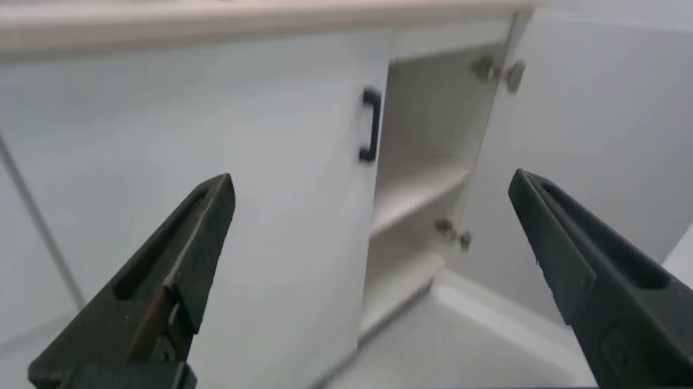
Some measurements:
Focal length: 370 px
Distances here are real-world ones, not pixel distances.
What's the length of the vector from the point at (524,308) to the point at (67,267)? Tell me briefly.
~97 cm

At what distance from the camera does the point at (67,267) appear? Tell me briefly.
About 31 cm from the camera.

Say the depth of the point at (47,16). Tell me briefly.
23 cm, roughly.

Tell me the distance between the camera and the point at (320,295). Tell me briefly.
I'd estimate 61 cm.

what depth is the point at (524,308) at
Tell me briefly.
It's roughly 95 cm from the lens.

